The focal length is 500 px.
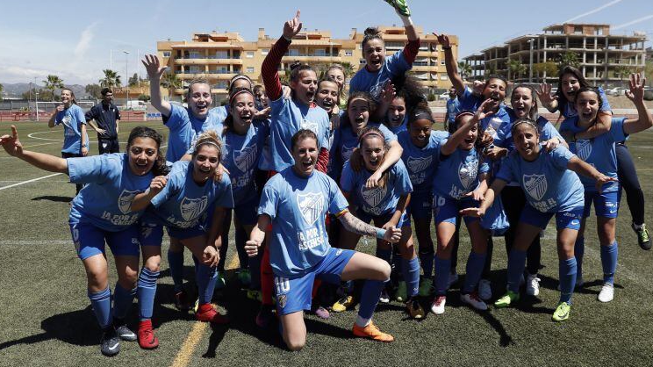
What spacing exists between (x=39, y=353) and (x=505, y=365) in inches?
135

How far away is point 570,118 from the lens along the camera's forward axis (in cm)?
497

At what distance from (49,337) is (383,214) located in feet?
9.67

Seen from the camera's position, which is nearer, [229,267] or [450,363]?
[450,363]

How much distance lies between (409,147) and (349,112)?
25.7 inches

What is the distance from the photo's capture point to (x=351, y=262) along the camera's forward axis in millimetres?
3968

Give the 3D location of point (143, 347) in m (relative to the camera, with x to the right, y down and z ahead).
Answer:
(-1.40, 1.26, 3.84)

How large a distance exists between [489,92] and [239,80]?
247 centimetres

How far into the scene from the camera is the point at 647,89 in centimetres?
7598

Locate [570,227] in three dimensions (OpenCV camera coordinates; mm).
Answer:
(2146, 389, 4368)

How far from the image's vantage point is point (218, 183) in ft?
13.5

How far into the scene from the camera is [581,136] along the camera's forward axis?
4764 millimetres

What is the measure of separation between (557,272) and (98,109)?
9.42 meters

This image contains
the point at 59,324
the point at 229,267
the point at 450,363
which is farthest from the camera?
the point at 229,267

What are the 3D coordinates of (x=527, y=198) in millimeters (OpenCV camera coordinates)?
(1850, 141, 4592)

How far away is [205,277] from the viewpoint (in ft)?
14.2

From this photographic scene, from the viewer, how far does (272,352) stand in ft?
12.4

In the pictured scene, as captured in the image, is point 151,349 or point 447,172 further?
point 447,172

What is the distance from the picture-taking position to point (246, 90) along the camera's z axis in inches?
177

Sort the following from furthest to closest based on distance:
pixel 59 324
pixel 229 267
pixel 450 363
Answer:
pixel 229 267, pixel 59 324, pixel 450 363

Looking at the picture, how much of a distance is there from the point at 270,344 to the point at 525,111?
318 centimetres

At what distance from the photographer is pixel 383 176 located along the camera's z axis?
422 centimetres

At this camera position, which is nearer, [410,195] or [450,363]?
[450,363]
